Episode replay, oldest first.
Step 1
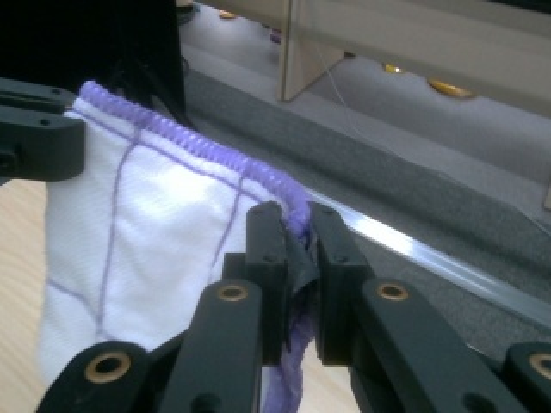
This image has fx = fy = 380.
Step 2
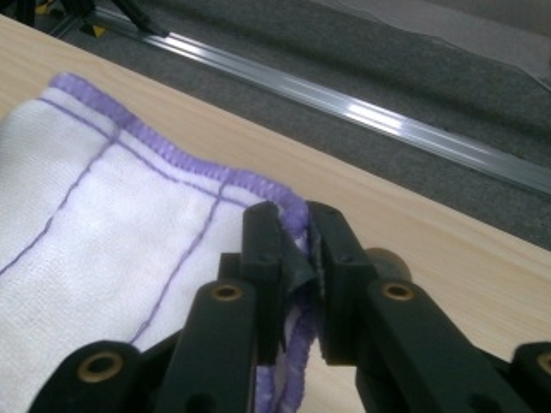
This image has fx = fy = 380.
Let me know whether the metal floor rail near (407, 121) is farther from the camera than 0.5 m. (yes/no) Yes.
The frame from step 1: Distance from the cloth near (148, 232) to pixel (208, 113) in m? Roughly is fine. Roughly 1.66 m in a straight line.
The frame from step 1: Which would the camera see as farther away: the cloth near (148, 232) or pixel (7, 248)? pixel (7, 248)
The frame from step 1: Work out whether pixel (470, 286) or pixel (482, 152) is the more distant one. I'd go with pixel (482, 152).
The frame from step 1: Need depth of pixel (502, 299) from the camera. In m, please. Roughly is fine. 1.14 m.
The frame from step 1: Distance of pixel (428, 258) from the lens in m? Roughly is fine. Estimated at 1.22 m.
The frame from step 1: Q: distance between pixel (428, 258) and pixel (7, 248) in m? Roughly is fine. Close to 1.13 m.
